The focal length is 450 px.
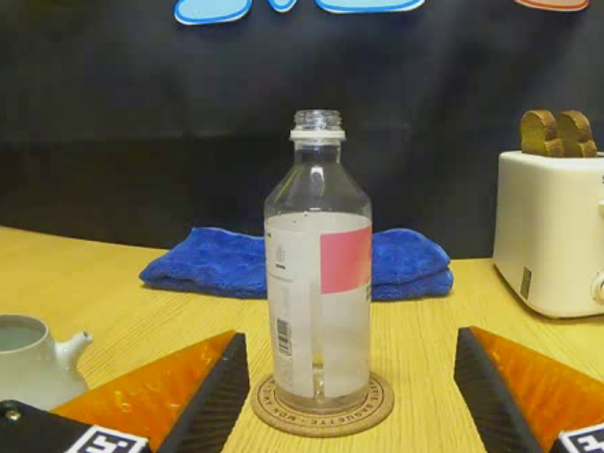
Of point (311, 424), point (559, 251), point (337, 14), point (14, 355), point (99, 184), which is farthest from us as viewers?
point (99, 184)

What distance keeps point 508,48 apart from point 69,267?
26.88 inches

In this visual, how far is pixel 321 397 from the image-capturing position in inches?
9.71

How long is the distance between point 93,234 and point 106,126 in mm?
204

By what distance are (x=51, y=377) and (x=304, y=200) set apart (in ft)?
0.595

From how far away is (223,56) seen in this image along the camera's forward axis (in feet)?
1.826

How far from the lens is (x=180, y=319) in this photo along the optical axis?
0.403 m

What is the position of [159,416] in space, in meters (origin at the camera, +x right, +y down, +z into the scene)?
(-0.038, 0.057, 0.101)

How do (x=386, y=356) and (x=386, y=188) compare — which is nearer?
(x=386, y=356)

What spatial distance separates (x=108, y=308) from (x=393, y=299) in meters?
0.290

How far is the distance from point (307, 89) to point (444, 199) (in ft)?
0.807

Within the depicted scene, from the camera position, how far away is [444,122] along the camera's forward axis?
1.737ft

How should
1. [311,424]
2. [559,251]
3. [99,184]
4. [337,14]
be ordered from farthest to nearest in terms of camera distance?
[99,184] > [337,14] > [559,251] > [311,424]

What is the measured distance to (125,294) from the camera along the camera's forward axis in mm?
459

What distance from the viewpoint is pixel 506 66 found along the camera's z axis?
0.493m

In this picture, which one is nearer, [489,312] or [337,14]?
[489,312]

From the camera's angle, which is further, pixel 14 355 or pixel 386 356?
pixel 386 356

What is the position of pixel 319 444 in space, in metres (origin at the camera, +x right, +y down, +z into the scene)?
(0.006, 0.146, 0.227)

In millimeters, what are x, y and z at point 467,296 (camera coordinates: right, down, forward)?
(170, 88, 433)

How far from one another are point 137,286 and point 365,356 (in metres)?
0.330

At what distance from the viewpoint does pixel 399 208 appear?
57.2cm

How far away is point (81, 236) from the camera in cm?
68.6

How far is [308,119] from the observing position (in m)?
0.229
